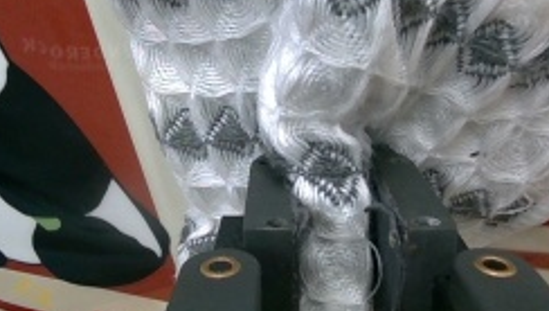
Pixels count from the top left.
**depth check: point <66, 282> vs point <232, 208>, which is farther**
point <66, 282>

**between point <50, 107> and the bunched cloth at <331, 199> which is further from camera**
point <50, 107>

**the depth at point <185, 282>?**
6.5 centimeters

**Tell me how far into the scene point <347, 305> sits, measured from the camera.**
8.1 centimeters

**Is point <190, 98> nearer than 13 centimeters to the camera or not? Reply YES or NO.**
YES

